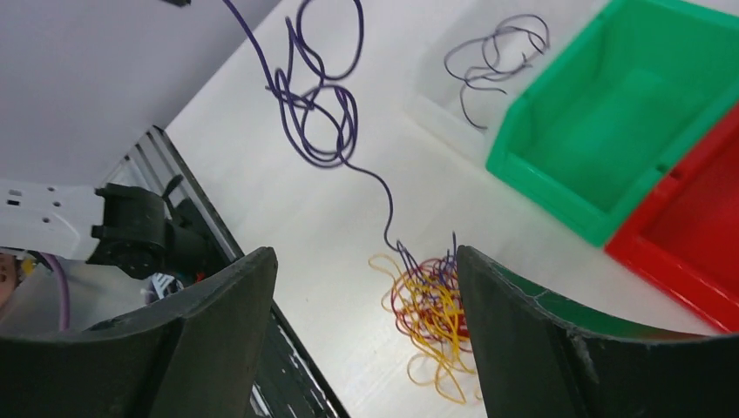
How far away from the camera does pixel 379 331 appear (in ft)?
1.236

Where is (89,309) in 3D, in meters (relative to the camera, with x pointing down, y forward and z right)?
(0.152, 0.573, -0.428)

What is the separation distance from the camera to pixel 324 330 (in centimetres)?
40.2

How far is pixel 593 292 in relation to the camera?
0.312 meters

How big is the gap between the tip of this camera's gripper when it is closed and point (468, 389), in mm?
241

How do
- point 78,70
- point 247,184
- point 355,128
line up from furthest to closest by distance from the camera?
1. point 78,70
2. point 247,184
3. point 355,128

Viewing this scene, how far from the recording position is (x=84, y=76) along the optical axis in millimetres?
573

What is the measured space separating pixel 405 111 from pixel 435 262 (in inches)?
7.46

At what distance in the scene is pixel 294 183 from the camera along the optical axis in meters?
0.489

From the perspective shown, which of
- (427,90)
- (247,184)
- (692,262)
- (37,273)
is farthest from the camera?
(37,273)

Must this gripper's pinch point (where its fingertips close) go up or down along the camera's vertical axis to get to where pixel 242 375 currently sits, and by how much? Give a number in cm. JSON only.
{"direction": "down", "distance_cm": 3.2}

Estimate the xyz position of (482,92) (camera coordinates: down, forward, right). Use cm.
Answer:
(-13.1, 41.8, 12.8)

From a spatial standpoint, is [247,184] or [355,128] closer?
[355,128]

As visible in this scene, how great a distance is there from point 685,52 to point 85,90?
75.5 cm

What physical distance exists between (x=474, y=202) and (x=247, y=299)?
0.306 m

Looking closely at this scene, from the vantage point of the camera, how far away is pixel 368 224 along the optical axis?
423 millimetres

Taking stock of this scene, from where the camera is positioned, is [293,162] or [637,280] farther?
[293,162]

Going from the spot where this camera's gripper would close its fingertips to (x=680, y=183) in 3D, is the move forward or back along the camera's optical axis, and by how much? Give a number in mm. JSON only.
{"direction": "forward", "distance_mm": 95}

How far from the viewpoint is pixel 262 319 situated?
0.428ft

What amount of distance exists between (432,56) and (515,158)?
0.456 feet

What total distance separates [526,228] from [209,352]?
0.323m

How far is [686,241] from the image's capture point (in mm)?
295

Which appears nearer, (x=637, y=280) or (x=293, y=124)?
(x=637, y=280)

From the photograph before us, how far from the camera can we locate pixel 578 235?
0.332 m

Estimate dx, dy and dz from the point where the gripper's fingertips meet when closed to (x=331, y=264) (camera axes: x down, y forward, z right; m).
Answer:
(0.044, 0.275, -0.039)

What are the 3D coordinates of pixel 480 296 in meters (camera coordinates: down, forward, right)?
(0.027, 0.118, 0.036)

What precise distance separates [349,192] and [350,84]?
0.161m
